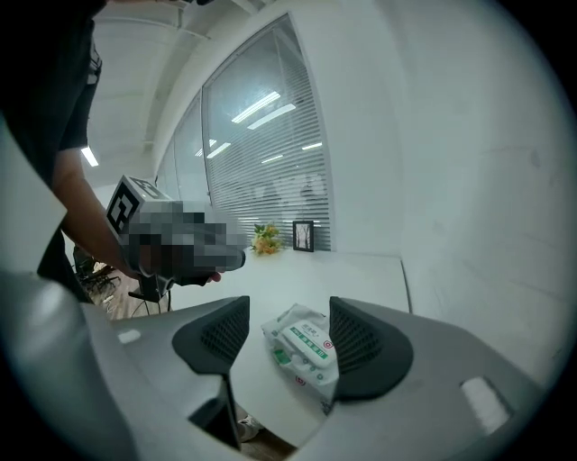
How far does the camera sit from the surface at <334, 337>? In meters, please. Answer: 0.081
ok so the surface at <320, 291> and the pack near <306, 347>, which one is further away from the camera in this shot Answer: surface at <320, 291>
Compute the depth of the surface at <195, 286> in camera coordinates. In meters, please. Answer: 0.471
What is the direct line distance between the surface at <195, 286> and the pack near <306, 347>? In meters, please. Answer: 0.500
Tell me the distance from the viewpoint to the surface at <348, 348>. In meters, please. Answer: 0.065
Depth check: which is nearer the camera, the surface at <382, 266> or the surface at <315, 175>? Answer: surface at <382, 266>
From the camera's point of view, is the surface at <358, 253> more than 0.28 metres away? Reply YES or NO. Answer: YES
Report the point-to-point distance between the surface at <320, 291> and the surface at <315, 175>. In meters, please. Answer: 0.517
